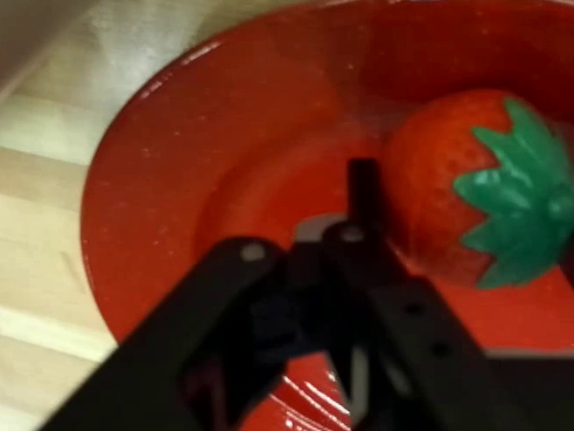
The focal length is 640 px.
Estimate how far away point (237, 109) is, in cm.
16.5
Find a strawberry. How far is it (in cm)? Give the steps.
Position in the image: (433, 193)
Edges: (472, 90), (490, 288)
Size in the image = sqrt((490 - 472)**2 + (288 - 90)**2) = 199 px
True size ~ 4.3 cm
Distance = focal length * true size / size in the image = 640 * 4.3 / 199 = 13.8 cm
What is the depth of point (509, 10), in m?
0.135
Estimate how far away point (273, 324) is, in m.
0.113
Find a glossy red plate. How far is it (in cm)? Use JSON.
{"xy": [186, 122], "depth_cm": 16.8}
